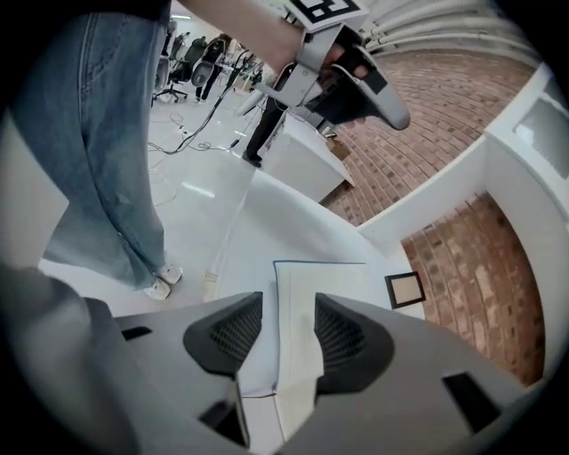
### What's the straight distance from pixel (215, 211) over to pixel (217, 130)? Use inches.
~56.7 inches

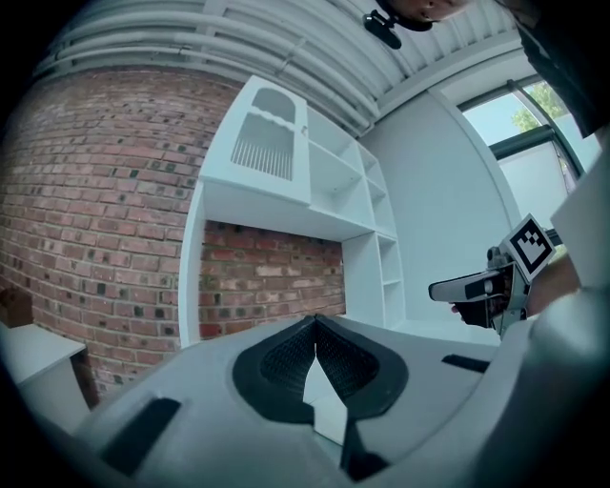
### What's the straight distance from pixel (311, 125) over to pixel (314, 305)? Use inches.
~39.5 inches

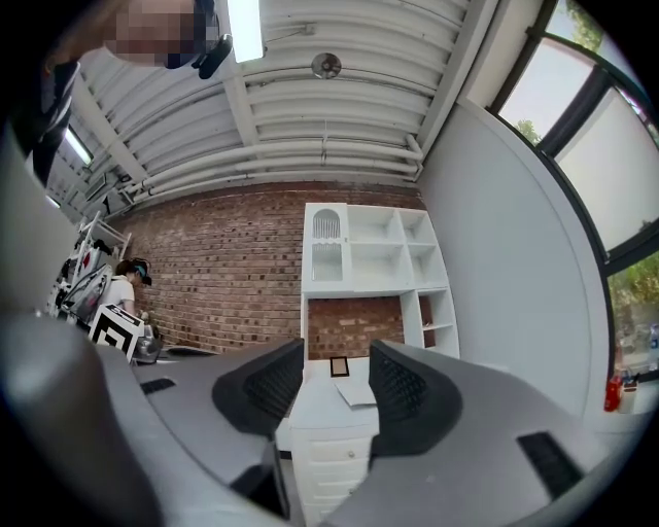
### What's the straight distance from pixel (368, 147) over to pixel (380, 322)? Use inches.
~59.8 inches

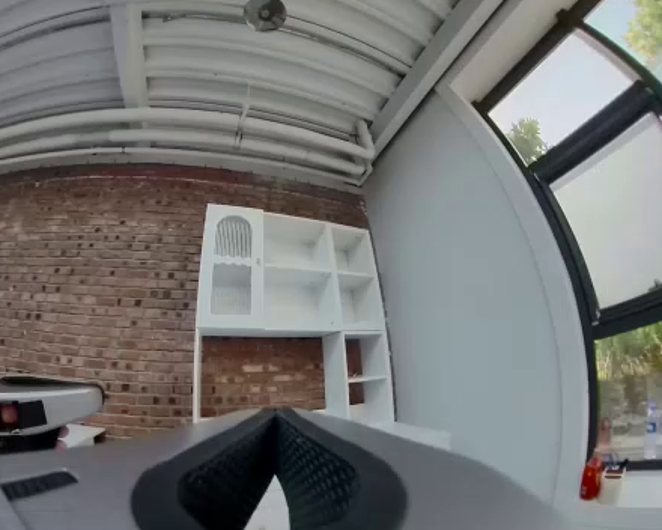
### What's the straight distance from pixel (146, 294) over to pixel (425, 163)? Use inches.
~76.5 inches

